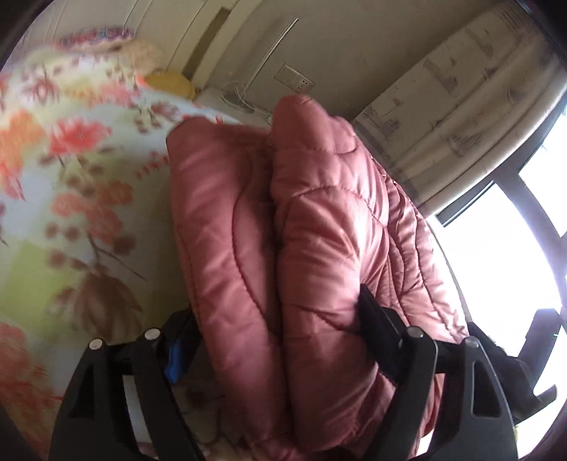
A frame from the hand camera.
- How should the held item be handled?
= Grip it gently and keep its fabric from snagging on the gripper joints.
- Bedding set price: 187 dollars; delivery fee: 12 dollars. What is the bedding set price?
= 187 dollars
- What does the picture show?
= Black gripper fingers hold a bunched pink quilted fabric item beside a floral-covered surface, with a curtain and a bright window behind.
- depth check: the pink quilt near column 284, row 220 vs the point at column 461, row 235, which is farther
= point at column 461, row 235
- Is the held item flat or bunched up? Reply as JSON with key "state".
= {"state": "bunched up"}
